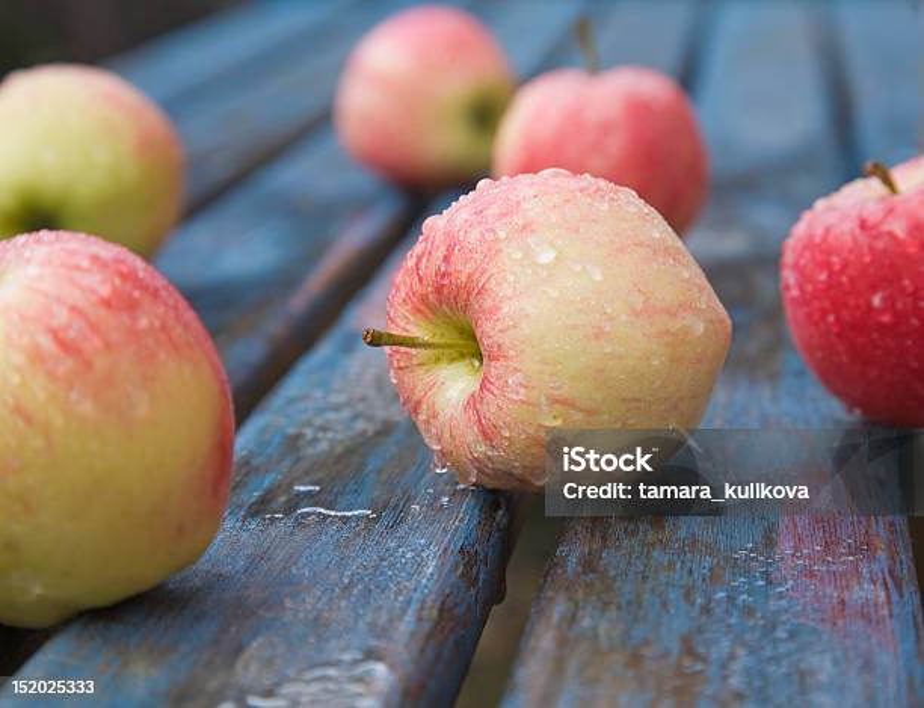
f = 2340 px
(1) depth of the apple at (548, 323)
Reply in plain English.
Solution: The scene depth at the apple at (548, 323) is 46.5 cm.
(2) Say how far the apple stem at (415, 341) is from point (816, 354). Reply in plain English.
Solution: Measured point to point, the apple stem at (415, 341) and point (816, 354) are 9.8 cm apart.
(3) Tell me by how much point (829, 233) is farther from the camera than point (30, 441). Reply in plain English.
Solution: Depth-wise, point (829, 233) exceeds point (30, 441) by 9.8 cm.
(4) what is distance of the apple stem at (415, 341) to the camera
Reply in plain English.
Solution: Relative to the camera, the apple stem at (415, 341) sits at a depth of 49.0 cm.
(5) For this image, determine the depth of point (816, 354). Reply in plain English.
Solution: Along the camera's viewing axis, point (816, 354) is 53.0 cm out.
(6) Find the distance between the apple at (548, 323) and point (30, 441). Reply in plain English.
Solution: The segment joining the apple at (548, 323) and point (30, 441) has a length of 10.8 cm.
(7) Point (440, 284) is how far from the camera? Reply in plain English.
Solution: The distance between the lens and point (440, 284) is 48.4 cm.
